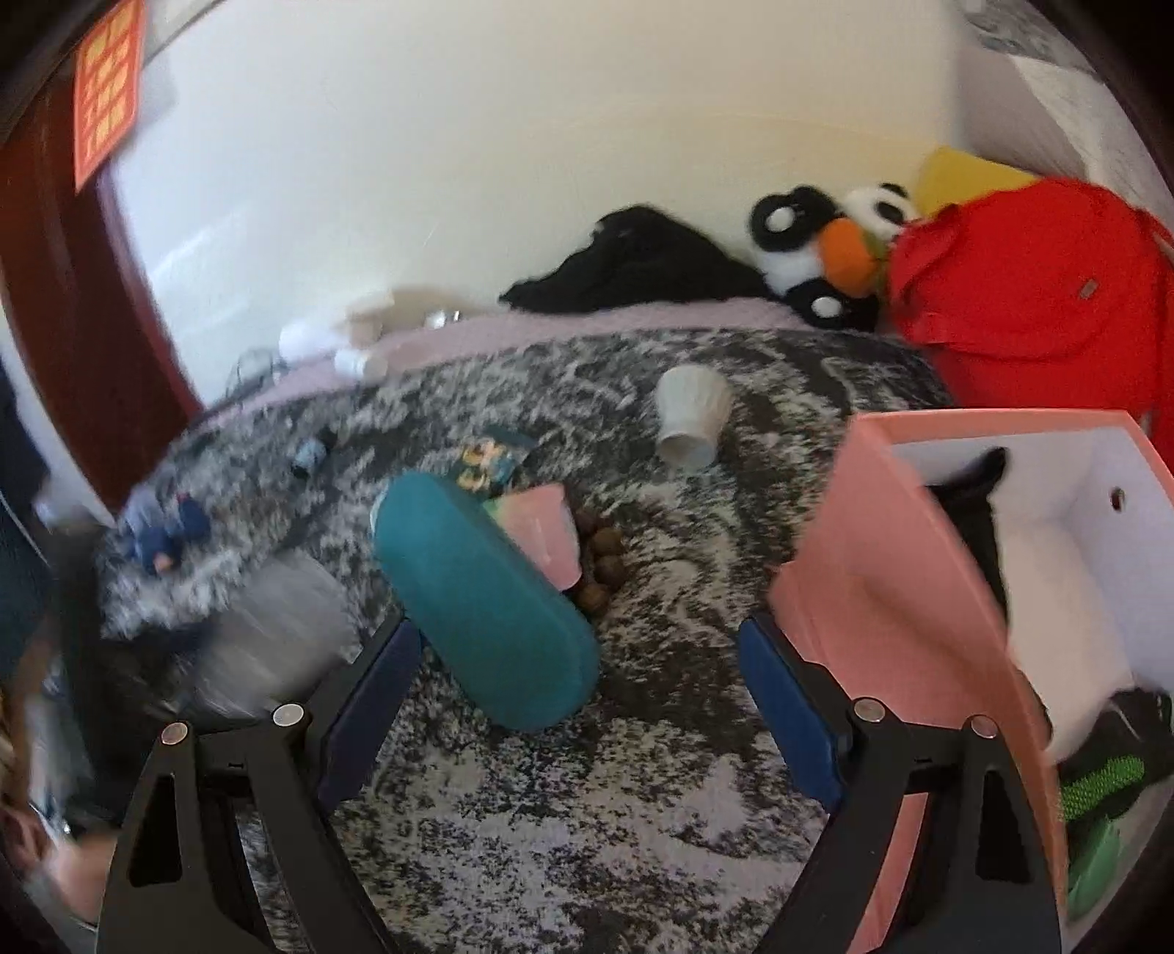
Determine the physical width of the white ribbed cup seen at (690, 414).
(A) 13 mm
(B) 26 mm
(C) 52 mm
(C) 52 mm
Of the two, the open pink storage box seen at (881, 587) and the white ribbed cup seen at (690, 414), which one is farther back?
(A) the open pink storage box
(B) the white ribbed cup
(B) the white ribbed cup
